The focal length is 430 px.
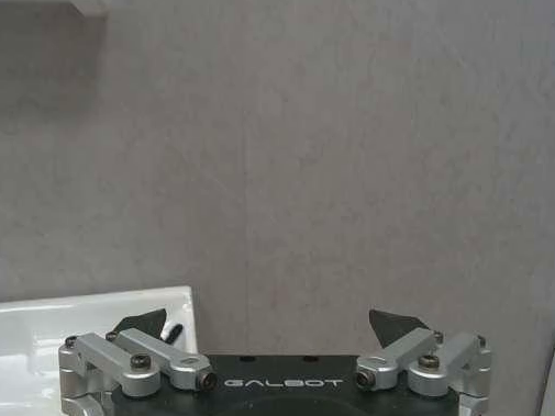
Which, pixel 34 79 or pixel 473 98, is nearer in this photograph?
pixel 34 79

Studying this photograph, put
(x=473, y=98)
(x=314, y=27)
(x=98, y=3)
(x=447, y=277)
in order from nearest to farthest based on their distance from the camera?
1. (x=98, y=3)
2. (x=314, y=27)
3. (x=473, y=98)
4. (x=447, y=277)

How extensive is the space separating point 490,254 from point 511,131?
0.209 metres

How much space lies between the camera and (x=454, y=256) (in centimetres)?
74.3

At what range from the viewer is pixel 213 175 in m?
0.599

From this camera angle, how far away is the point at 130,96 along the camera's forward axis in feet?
1.776

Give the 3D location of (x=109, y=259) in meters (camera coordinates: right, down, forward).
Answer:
(-0.238, 0.073, 0.589)

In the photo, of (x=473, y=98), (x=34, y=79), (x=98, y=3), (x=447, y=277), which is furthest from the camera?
(x=447, y=277)

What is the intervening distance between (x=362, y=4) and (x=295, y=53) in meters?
0.112

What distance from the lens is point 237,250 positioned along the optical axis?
0.640 meters

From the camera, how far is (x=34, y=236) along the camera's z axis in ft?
1.813

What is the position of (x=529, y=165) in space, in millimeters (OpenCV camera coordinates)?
(411, -70, 731)

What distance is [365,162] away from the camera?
2.147ft

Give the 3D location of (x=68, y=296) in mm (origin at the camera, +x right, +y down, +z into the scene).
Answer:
(-296, 126, 585)

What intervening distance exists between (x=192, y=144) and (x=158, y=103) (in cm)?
6.9

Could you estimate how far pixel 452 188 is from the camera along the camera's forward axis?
70.6cm

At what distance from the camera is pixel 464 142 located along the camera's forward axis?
68.9 cm

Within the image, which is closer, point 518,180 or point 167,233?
point 167,233

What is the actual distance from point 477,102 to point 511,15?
12.7 centimetres

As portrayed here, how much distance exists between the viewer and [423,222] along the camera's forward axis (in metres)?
0.710

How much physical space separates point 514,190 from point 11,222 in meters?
0.770

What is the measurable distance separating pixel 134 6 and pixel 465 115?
0.498 m

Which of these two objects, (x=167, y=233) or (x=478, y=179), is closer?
(x=167, y=233)
